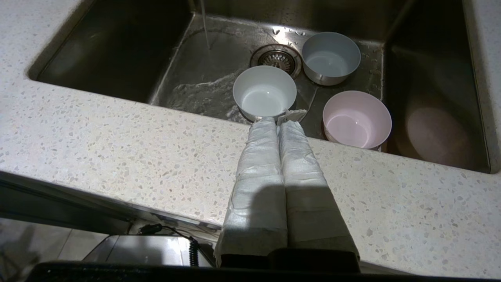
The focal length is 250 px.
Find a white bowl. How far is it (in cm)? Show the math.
Position in the image: (265, 91)
Endpoints: (239, 107), (289, 76)
Size in the image = sqrt((289 - 239)^2 + (107 - 76)^2) = 59 px
Real size ≈ 12.2 cm
Depth = focal length * real size / size in the image = 250 * 12.2 / 59 = 51.7 cm
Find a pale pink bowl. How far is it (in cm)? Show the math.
Position in the image: (357, 118)
Endpoints: (323, 111), (391, 126)
Size in the image = sqrt((391 - 323)^2 + (126 - 111)^2) = 70 px
Real size ≈ 13.3 cm
Depth = focal length * real size / size in the image = 250 * 13.3 / 70 = 47.5 cm
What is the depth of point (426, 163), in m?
0.224
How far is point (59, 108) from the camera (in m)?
0.253
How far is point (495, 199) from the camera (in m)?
0.210
